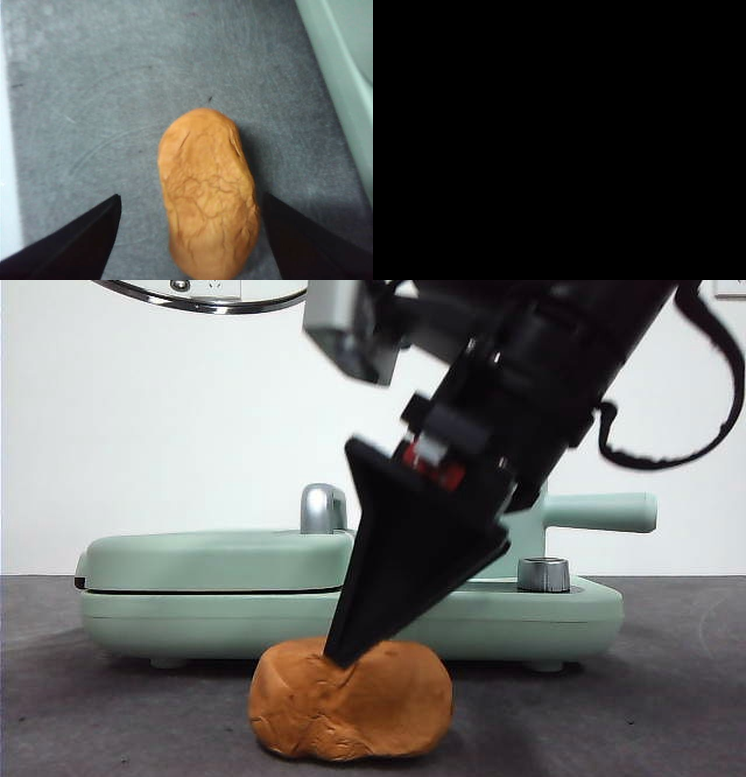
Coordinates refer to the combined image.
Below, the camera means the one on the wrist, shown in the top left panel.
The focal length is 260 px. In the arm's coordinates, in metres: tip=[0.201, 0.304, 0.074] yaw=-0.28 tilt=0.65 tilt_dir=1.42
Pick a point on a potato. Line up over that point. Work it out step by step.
Potato: pixel (207, 192)
Where the gripper would land: (193, 202)
Offset right in the image ≈ 0.006 m
Offset up in the image ≈ 0.005 m
Image right, in the arm's axes = (cos(yaw), sin(yaw)) = (cos(-0.28), sin(-0.28)) = (0.961, -0.276)
Image up, in the arm's axes = (-sin(yaw), cos(yaw)) = (0.276, 0.961)
Move = offset right × image right + offset up × image up = 0.006 × (0.961, -0.276) + 0.005 × (0.276, 0.961) = (0.007, 0.003) m
Goal = tip + move = (0.201, 0.304) + (0.007, 0.003) = (0.208, 0.307) m
Length of the move = √(0.007² + 0.003²) = 0.008 m
Lined up to begin with (within 0.02 m)? 0.008 < 0.02, so yes
